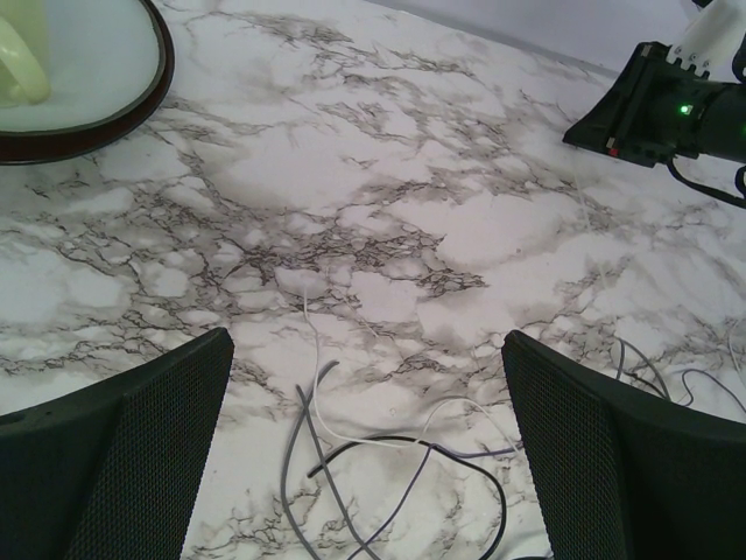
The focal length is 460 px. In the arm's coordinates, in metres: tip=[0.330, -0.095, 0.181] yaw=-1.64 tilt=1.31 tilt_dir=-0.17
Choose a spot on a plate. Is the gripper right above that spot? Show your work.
Plate: pixel (110, 46)
Going straight down, the gripper lands at: (267, 409)
Error right in the image ≈ -0.141 m
Error up in the image ≈ 0.247 m
Image right, in the arm's axes = (cos(yaw), sin(yaw)) = (cos(-1.64), sin(-1.64)) = (-0.069, -0.998)
Image up, in the arm's axes = (-sin(yaw), cos(yaw)) = (0.998, -0.069)
Move = error right × image right + error up × image up = -0.141 × (-0.069, -0.998) + 0.247 × (0.998, -0.069) = (0.256, 0.124) m
Goal = tip + move = (0.330, -0.095) + (0.256, 0.124) = (0.586, 0.029) m
Distance to move = √(0.256² + 0.124²) = 0.284 m
Lined up (within 0.02 m)? 0.284 ≥ 0.02, so no
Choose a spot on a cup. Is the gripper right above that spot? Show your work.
Cup: pixel (32, 63)
Going straight down, the gripper lands at: (267, 409)
Error right in the image ≈ -0.146 m
Error up in the image ≈ 0.146 m
Image right, in the arm's axes = (cos(yaw), sin(yaw)) = (cos(-1.64), sin(-1.64)) = (-0.069, -0.998)
Image up, in the arm's axes = (-sin(yaw), cos(yaw)) = (0.998, -0.069)
Move = error right × image right + error up × image up = -0.146 × (-0.069, -0.998) + 0.146 × (0.998, -0.069) = (0.156, 0.136) m
Goal = tip + move = (0.330, -0.095) + (0.156, 0.136) = (0.486, 0.041) m
Distance to move = √(0.156² + 0.136²) = 0.207 m
Lined up (within 0.02 m)? 0.207 ≥ 0.02, so no
